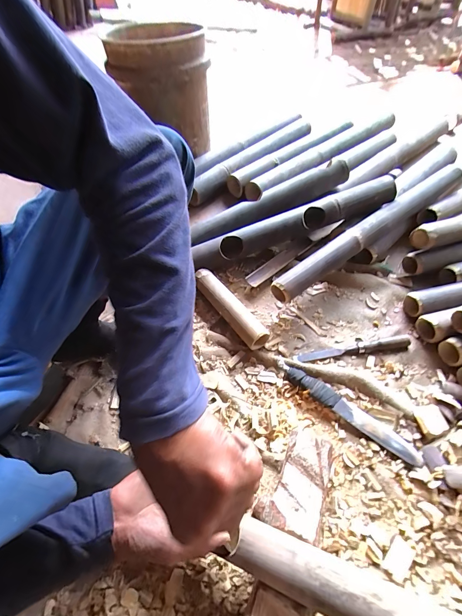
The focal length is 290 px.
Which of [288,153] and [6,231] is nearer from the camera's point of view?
[6,231]

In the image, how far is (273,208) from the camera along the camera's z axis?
2.467 feet

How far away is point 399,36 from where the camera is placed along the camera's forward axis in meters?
1.618

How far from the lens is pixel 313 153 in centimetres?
93.3

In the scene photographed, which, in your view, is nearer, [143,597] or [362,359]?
[143,597]

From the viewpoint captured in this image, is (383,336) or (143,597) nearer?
(143,597)

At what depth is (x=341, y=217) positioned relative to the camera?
0.712m

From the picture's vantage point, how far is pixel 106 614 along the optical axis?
0.385m

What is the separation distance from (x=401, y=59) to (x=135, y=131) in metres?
2.500

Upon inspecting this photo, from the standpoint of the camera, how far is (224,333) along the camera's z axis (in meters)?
0.634

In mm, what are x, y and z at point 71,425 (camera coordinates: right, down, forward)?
(-295, 218, 528)

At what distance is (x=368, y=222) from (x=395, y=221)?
3.50 inches

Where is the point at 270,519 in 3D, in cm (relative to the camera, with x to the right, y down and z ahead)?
(5.6, 30.2, 40.8)

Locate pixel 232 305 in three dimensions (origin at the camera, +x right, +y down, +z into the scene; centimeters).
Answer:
(0.3, -0.5, 62.9)

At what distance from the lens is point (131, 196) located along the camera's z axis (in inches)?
8.71

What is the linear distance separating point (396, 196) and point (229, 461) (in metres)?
0.767

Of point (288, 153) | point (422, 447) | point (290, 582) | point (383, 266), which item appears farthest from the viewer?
point (288, 153)

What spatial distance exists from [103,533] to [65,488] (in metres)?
0.068

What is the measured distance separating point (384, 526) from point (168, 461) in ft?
1.348

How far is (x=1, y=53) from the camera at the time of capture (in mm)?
155

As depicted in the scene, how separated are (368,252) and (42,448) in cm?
74.7

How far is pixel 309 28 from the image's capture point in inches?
78.79

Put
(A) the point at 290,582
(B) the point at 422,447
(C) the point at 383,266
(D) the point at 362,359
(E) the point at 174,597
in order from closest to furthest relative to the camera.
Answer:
(A) the point at 290,582, (E) the point at 174,597, (B) the point at 422,447, (D) the point at 362,359, (C) the point at 383,266
